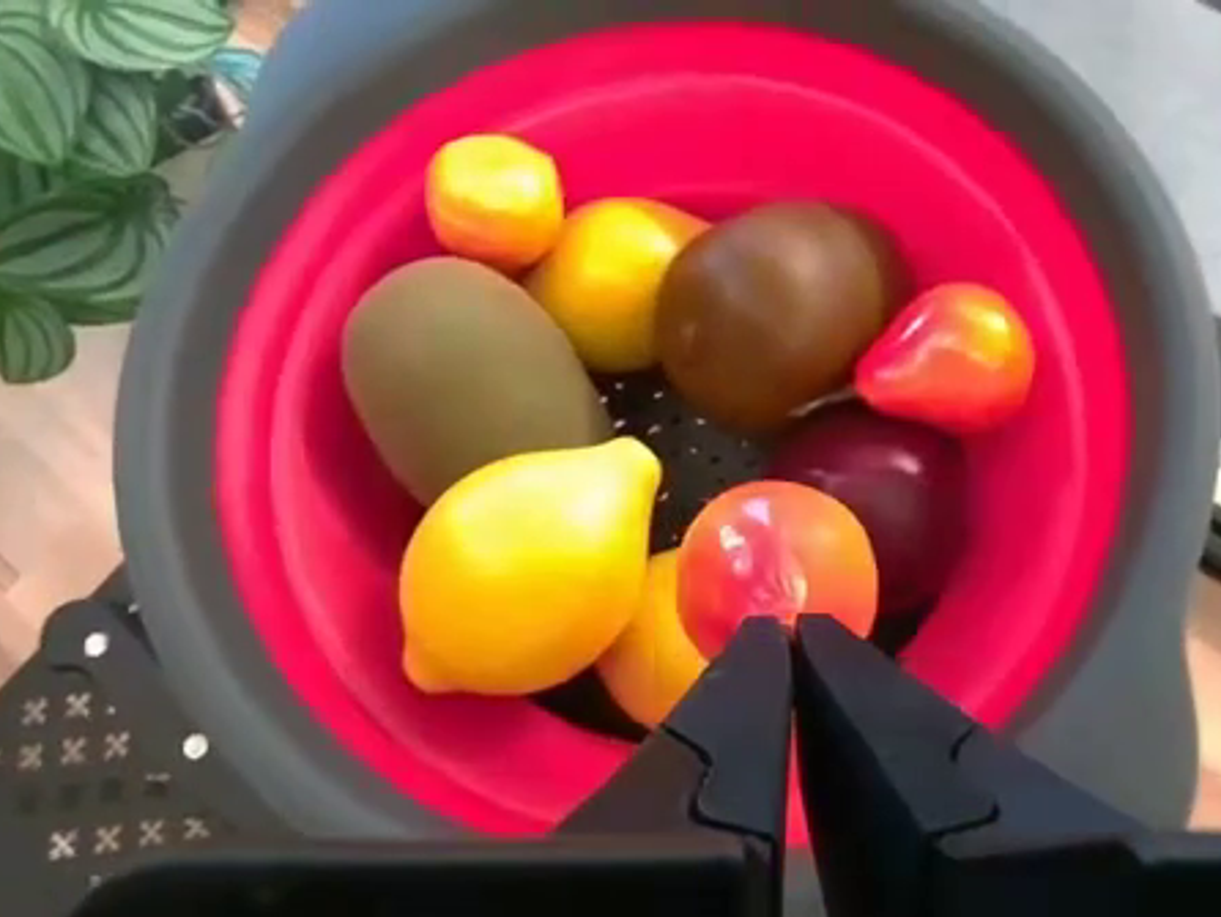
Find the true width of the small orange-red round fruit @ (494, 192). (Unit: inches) Roughly 1.2 in.
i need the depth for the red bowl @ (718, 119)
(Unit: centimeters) Around 21.2 cm.
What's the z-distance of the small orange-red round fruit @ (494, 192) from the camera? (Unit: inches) Roughly 7.7 in.
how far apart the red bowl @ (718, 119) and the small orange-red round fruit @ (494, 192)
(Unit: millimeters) It comes to 57 mm.
